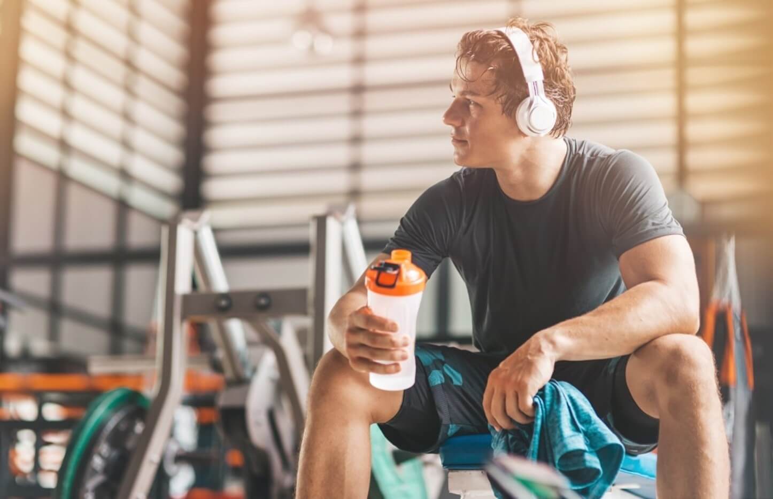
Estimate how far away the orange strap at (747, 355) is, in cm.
316.8
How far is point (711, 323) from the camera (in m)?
3.131
